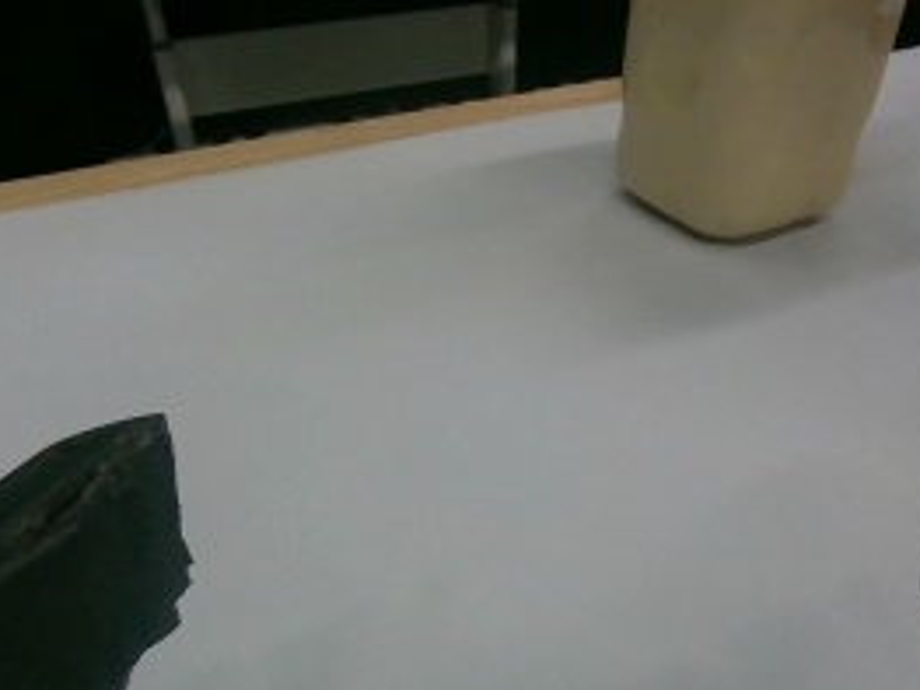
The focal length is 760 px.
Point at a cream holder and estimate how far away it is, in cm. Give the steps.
Location: (746, 113)
Endpoints: (620, 120), (865, 120)
Size in pixels = 865 − 620 = 245 px
Actual size ≈ 9.8 cm
Depth = focal length × actual size / size in pixels = 760 × 9.8 / 245 = 30.4 cm
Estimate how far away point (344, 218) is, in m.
0.34
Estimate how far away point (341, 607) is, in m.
0.18
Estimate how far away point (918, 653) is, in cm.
16.9
